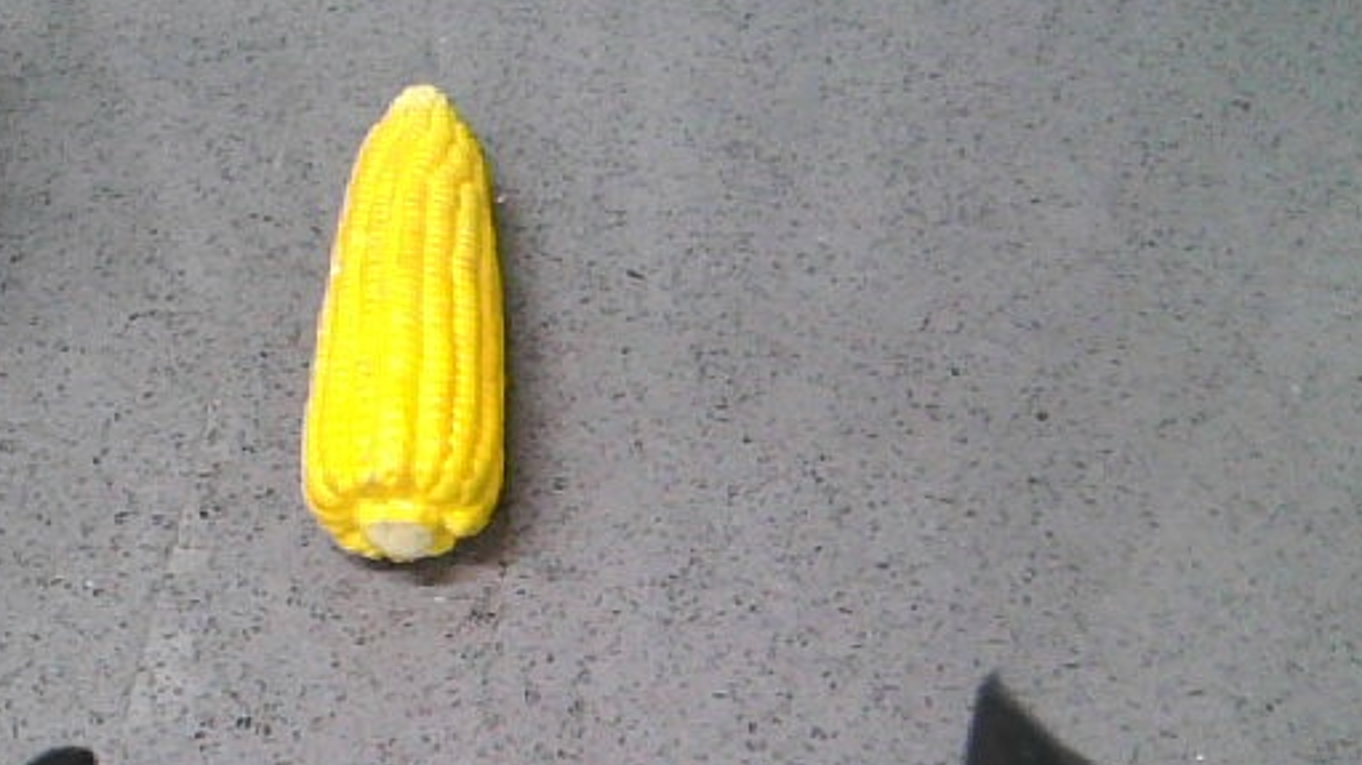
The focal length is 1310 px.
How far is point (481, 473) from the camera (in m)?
0.324
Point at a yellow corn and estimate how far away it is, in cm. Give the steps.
Location: (403, 403)
Endpoints: (318, 323), (502, 323)
Apparent size = 502 − 318 = 184 px
Actual size ≈ 4.9 cm
Distance from the camera = focal length × actual size ÷ apparent size = 1310 × 4.9 ÷ 184 = 34.9 cm
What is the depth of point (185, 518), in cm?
35.8
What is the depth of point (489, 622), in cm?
33.4
